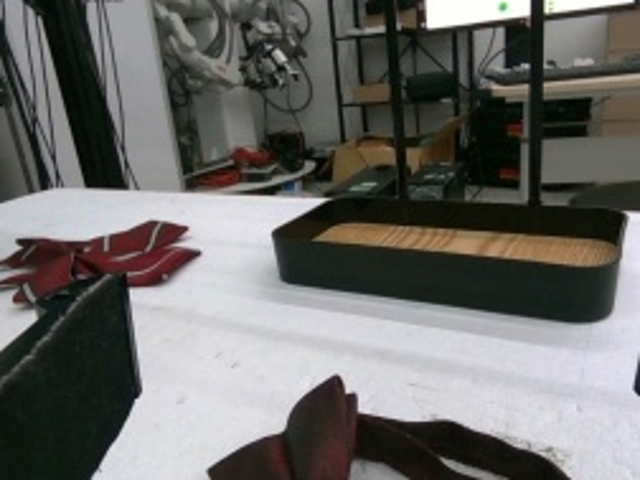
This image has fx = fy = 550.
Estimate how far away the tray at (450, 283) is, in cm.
29.7
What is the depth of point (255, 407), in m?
0.23
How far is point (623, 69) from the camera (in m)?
1.38
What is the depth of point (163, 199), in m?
0.60
